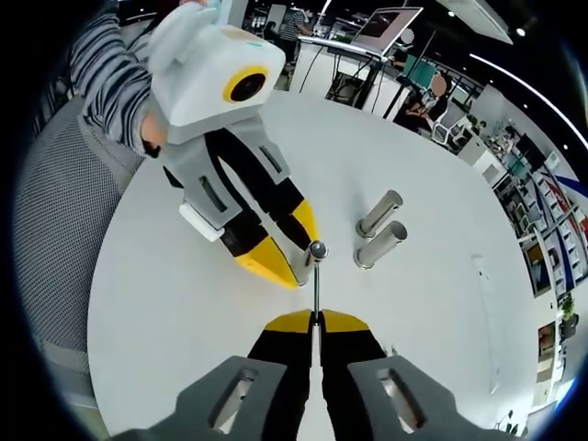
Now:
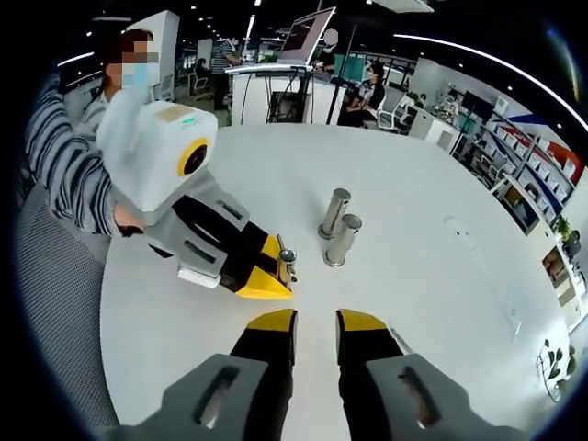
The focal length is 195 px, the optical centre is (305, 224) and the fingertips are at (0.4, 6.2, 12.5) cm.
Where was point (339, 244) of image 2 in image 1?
[376, 248]
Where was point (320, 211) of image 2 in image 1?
[364, 206]
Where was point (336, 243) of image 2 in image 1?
[373, 245]
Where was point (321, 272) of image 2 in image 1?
[347, 269]
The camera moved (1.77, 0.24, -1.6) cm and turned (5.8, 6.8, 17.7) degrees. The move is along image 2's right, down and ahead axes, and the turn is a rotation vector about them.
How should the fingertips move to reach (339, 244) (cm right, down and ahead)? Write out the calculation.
Match in image 1: (376, 248)
Lens distortion: too large to triangulate
Estimated depth: about 19.3 cm
Right of the camera = (x - centre x) * depth / focal length = (339 - 305) * 19.3 / 195 = 3.4 cm
Down from the camera = (y - centre y) * depth / focal length = (244 - 224) * 19.3 / 195 = 2.0 cm
From the fingertips = (right, down, depth) - fingertips = (3.4, 2.0, 19.3) - (0.4, 6.2, 12.5) = (3.0, -4.2, 6.8) cm
Between the fingers? no
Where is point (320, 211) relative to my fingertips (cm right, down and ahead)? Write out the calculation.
Match in image 1: (364, 206)
Lens distortion: too large to triangulate
Estimated depth: about 27.5 cm
Right of the camera = (x - centre x) * depth / focal length = (320 - 305) * 27.5 / 195 = 2.1 cm
Down from the camera = (y - centre y) * depth / focal length = (211 - 224) * 27.5 / 195 = -1.8 cm
From the fingertips = (right, down, depth) - fingertips = (2.1, -1.8, 27.5) - (0.4, 6.2, 12.5) = (1.7, -8.0, 15.0) cm
Between the fingers? no
